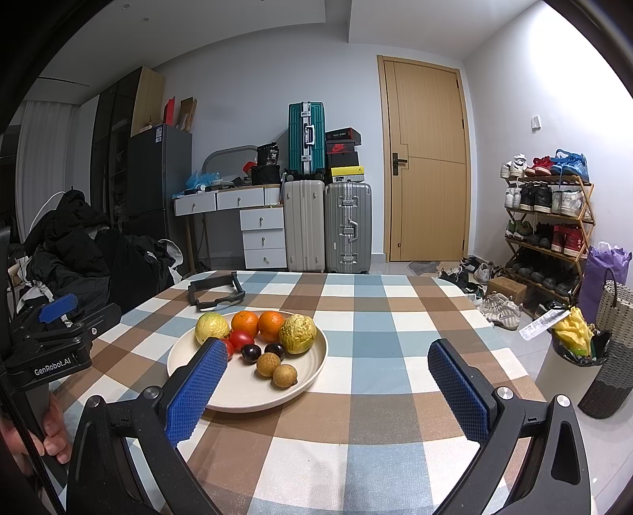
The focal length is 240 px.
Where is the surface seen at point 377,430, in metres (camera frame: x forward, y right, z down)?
(0.180, 0.044, 0.138)

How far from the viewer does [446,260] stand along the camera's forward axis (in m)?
2.330

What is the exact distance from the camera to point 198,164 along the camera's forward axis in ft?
6.644

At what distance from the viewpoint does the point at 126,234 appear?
1.718 metres

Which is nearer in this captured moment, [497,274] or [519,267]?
[519,267]

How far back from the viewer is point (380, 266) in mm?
2198

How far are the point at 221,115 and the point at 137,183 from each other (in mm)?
1056

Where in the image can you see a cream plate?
(305, 374)

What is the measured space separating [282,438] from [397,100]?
2.566 meters

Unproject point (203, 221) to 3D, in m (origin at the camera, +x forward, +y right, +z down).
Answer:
(2.110, -1.208, -0.517)

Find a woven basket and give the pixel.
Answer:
(615,317)

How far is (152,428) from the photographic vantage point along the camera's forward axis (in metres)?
0.043

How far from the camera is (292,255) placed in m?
1.829

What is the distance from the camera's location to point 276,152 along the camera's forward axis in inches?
64.99

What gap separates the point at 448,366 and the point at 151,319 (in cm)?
47.8

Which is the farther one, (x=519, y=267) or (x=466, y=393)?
(x=519, y=267)

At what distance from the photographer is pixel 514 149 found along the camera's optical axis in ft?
4.378

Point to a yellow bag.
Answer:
(578,349)

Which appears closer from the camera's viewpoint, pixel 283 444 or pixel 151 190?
pixel 283 444

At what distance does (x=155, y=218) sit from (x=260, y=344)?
2.035 metres
